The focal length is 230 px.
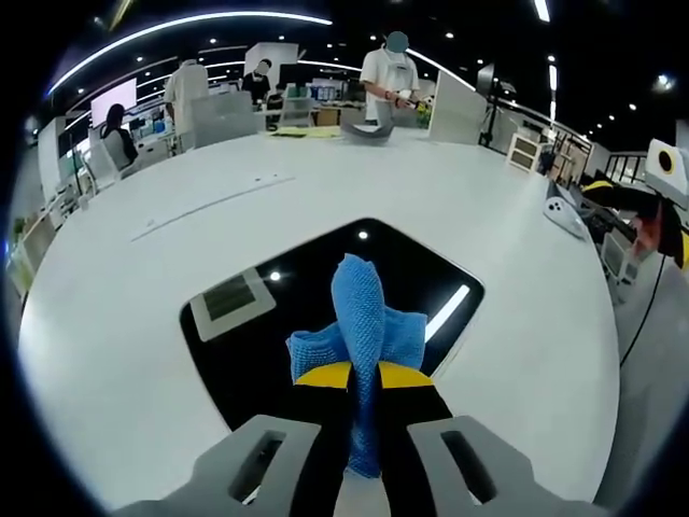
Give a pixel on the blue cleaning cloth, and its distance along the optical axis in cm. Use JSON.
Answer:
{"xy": [360, 329], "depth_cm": 11.5}

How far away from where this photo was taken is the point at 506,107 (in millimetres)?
4059

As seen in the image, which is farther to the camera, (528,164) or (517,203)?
(528,164)

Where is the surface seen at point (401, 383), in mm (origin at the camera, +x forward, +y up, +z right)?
(83, -49, 18)

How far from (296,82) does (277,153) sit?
4165mm

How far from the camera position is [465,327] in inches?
6.35

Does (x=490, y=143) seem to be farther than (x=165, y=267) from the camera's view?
Yes

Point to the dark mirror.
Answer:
[258, 345]

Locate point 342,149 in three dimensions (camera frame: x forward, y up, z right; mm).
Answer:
(573, 315, -38)

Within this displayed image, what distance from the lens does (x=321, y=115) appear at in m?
3.74

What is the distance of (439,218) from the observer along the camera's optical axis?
0.995 ft

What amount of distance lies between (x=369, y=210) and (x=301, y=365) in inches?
9.04

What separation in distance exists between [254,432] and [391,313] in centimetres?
10.6

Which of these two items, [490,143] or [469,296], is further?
[490,143]

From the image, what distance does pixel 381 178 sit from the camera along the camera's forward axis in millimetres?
403

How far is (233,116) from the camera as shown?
1.12 meters

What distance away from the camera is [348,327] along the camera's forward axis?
0.12 metres

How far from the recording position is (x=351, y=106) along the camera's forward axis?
417.1cm

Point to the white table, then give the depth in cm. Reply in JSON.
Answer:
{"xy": [432, 206], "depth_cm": 33.1}

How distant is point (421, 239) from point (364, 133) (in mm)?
527
